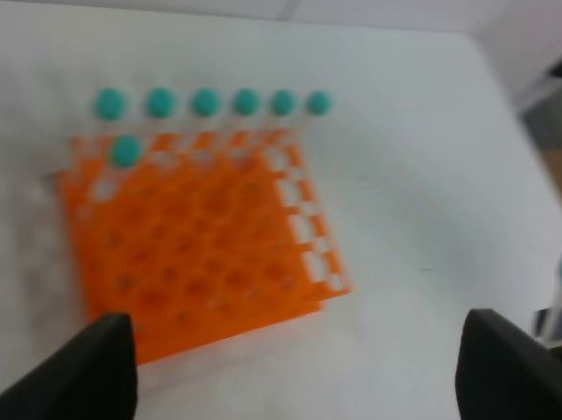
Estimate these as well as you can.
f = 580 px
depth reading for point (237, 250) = 46.1 cm
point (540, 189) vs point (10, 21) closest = Point (10, 21)
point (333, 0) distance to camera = 69.5 cm
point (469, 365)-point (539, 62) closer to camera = Point (469, 365)
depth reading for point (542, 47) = 101.2 cm
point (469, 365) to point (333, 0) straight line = 64.3 cm
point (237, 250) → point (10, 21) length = 28.2 cm
